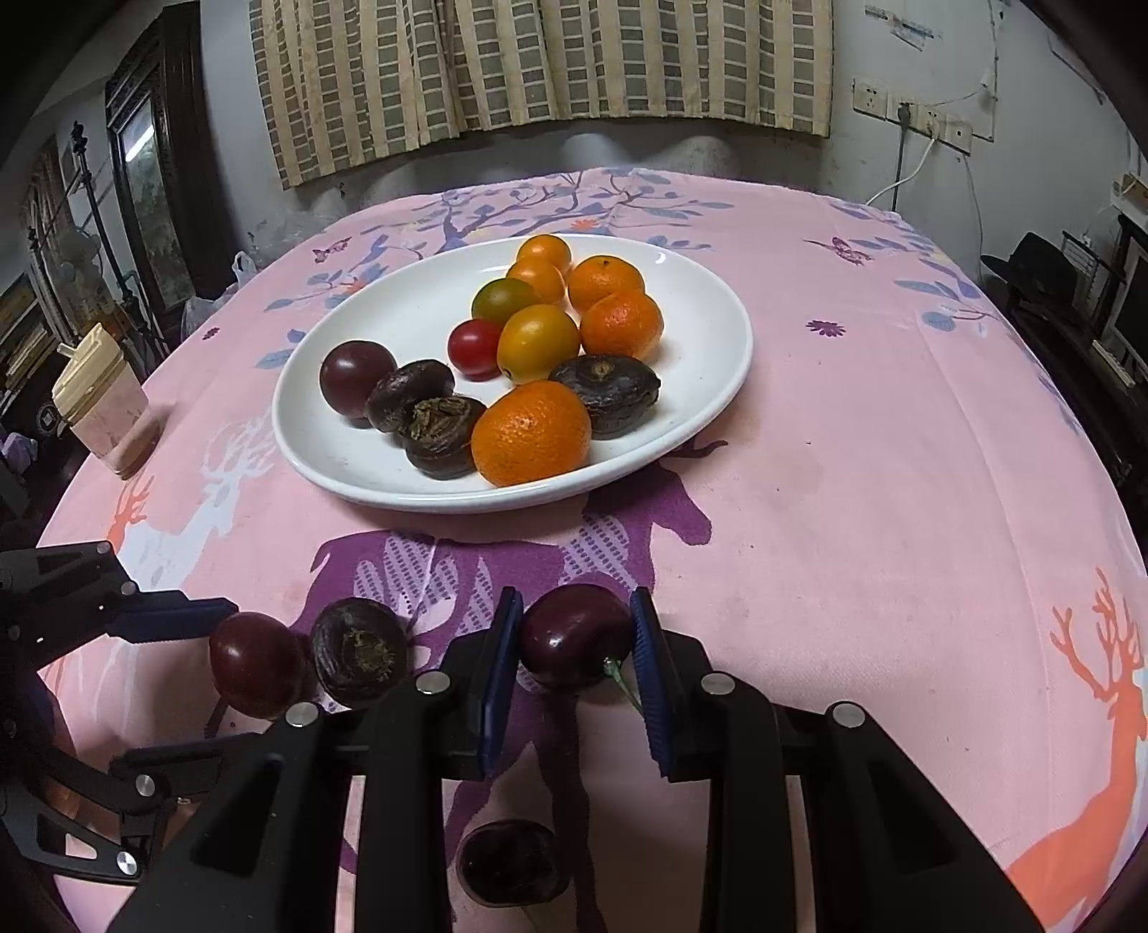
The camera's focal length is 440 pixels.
Which side, right or left, should the arm veer to deliberately nudge the pink deer-print cloth located at (862, 467)?
(A) right
(B) left
=> A
Which vertical line of a 3x3 composition grid lies closer to the pink deer-print cloth located at (862, 467): right or left?
(A) right
(B) left
=> A
